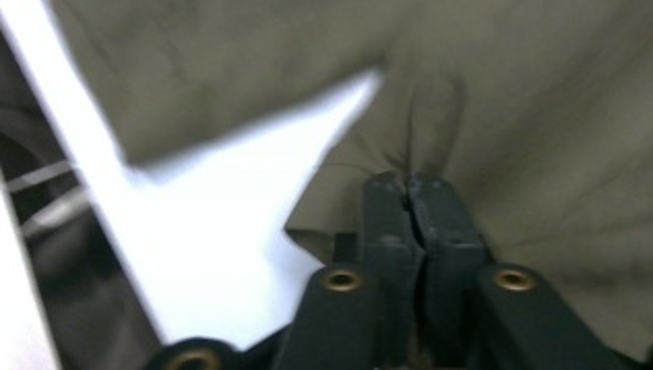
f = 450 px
Quick one: depth of point (311,302)? Roughly is fine. Reply in plain English.
7 cm, roughly.
From this vantage point, how far off is point (199,282)? Roughly is fine. Reply in plain English.
Depth: 13 cm.
How far away does point (269,306) sit from the point where this was shot? Roughly is fine. Reply in plain English.
13 cm or so.
does point (36,253) sit further than 55 cm away from the lens
True or false?
false
How far into the scene is point (215,259), counting from the camera? Roughly is fine. Reply in plain English.
Roughly 13 cm.
